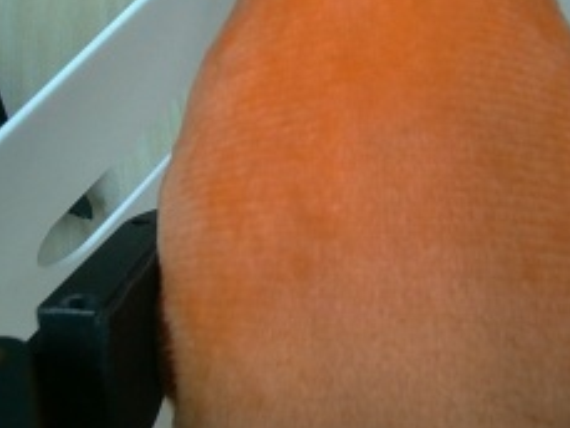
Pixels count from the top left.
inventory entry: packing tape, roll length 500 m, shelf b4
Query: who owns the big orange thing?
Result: can't tell from the photo
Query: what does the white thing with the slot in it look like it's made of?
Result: plastic, by the look of it
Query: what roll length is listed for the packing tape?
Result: the packing tape is listed with a roll length of 500 m.
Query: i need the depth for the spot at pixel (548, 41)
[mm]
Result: 69 millimeters
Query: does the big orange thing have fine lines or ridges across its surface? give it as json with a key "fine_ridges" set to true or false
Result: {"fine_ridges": true}
